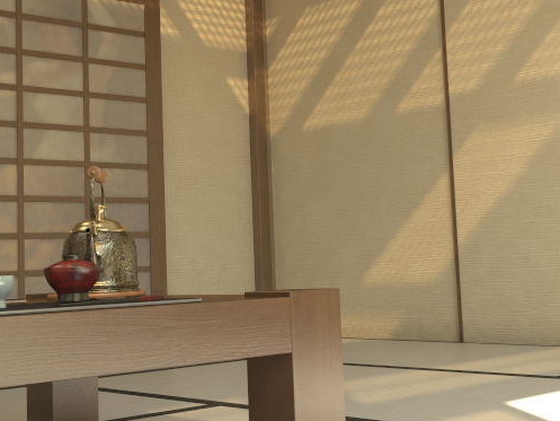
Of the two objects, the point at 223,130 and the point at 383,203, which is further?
the point at 223,130

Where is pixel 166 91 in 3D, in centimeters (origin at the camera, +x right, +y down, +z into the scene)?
(-64, -66, 558)

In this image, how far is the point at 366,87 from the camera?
542cm

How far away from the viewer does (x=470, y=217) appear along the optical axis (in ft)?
16.0

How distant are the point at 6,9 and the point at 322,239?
6.94 feet

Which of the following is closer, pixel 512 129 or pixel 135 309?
pixel 135 309

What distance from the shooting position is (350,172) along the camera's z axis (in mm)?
5502

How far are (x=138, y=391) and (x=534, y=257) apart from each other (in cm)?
208

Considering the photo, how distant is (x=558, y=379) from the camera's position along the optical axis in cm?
323

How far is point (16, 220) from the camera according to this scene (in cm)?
482

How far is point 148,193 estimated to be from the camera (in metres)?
5.34

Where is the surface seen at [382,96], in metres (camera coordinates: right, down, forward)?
(0.55, -0.61, 5.33)

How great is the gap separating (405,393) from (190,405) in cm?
64

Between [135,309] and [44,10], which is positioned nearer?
[135,309]

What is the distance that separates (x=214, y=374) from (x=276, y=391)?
6.53 feet

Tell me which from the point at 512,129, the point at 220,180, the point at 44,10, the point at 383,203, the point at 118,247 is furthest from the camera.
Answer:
the point at 220,180

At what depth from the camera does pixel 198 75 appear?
5748mm

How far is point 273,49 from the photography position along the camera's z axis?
5987mm

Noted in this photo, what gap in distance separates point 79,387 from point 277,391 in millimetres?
830

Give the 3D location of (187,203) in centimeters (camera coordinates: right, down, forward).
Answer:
(-52, -4, 564)

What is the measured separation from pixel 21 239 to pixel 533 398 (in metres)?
2.82

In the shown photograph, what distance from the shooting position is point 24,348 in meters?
1.48

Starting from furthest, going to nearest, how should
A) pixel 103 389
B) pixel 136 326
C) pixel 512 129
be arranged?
pixel 512 129 → pixel 103 389 → pixel 136 326
